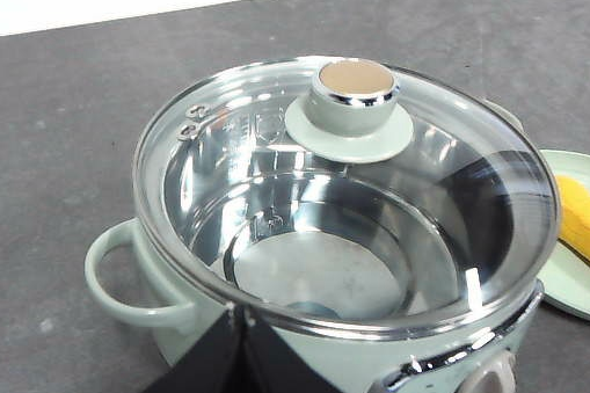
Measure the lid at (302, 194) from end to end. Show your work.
Actual size ≈ 23.1 cm
Edge pixels: (134, 183), (556, 211)
Apparent size = √((556 − 134)² + (211 − 183)²) = 423 px
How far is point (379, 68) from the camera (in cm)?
28.0
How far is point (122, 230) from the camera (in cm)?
30.0
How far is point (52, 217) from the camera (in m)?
0.477
